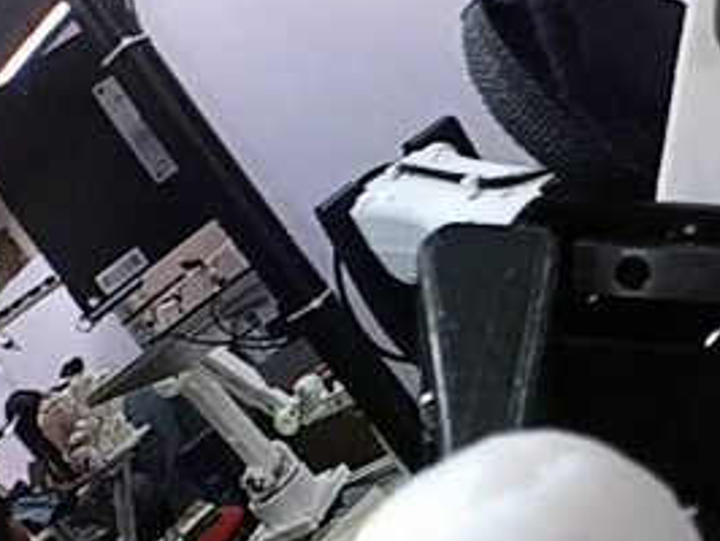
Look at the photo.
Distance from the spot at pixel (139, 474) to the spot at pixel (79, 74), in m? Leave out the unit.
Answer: 2.876
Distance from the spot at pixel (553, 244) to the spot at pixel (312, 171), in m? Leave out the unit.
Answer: 0.583
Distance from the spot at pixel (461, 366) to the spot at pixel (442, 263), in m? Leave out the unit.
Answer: 0.021
